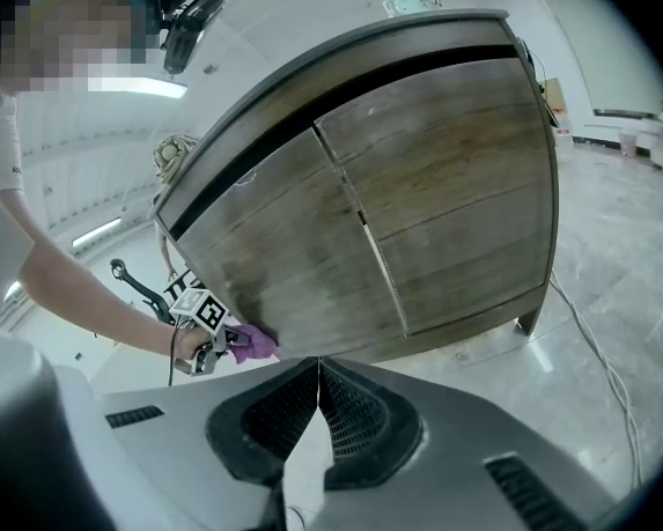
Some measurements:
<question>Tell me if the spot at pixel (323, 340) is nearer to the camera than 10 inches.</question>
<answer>No</answer>
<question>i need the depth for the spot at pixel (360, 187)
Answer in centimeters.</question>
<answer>Depth: 24.1 centimeters.</answer>
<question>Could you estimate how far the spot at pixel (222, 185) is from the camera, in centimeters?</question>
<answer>Roughly 24.9 centimeters from the viewpoint.</answer>
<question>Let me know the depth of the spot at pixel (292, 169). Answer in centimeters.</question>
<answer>That's 23.3 centimeters.</answer>
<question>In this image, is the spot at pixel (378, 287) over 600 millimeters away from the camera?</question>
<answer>No</answer>
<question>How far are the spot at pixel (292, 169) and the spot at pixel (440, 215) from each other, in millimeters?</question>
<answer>Roughly 233 millimeters.</answer>
